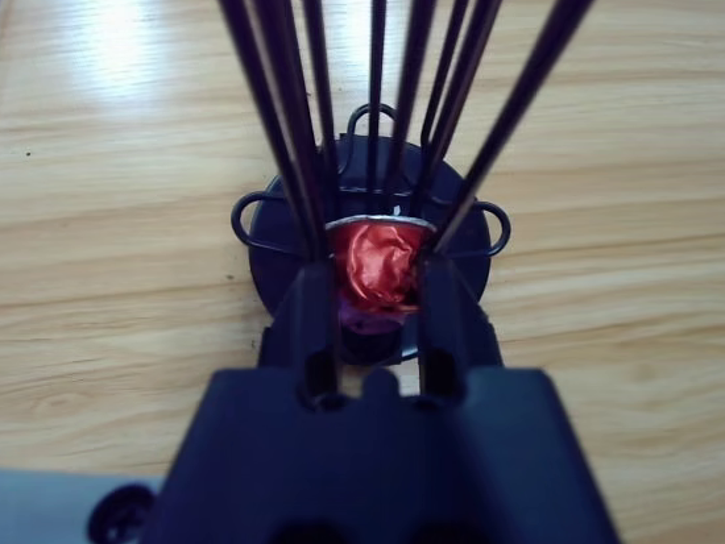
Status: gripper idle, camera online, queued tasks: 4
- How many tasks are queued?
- 4 tasks
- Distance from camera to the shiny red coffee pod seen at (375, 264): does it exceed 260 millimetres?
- No
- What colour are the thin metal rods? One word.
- Black
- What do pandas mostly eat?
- Pandas mostly eat bamboo.
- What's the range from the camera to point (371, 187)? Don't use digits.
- One hundred eighty-three millimetres
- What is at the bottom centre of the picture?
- It is a dark robot or hand-held gripper.
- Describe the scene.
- A dark gripper reaches towards a shiny red, crinkled foil item at a black wire holder with a round base. The holder stands on a light wood-grain surface, and its rods rise towards the top of the picture. Part of a pale grey object shows in the bottom left corner.
